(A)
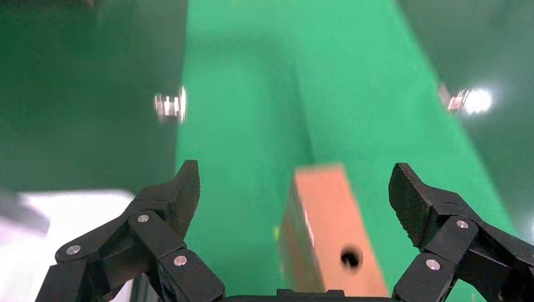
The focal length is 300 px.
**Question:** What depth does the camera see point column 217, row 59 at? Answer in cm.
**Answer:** Point column 217, row 59 sits 66.3 centimetres from the camera.

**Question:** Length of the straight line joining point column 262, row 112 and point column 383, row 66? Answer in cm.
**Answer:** The direct distance between point column 262, row 112 and point column 383, row 66 works out to 30.5 centimetres.

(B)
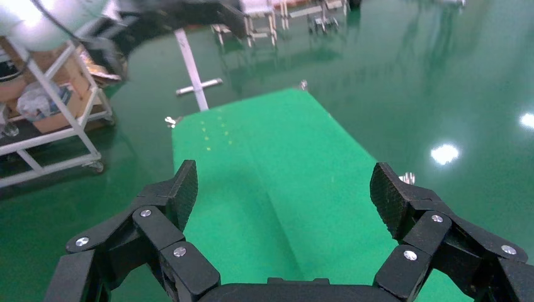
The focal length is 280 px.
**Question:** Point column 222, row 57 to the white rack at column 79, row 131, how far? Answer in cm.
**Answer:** A straight line from point column 222, row 57 to the white rack at column 79, row 131 would be 182.0 centimetres long.

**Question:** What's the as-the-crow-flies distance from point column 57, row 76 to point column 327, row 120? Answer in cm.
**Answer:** In the real scene, point column 57, row 76 and point column 327, row 120 are separated by 157.8 centimetres, point to point.

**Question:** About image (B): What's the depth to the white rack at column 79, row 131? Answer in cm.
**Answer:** The white rack at column 79, row 131 lies at roughly 151.1 centimetres from the camera.

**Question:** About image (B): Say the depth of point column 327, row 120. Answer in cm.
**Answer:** Point column 327, row 120 has a depth from the camera of 93.9 centimetres.

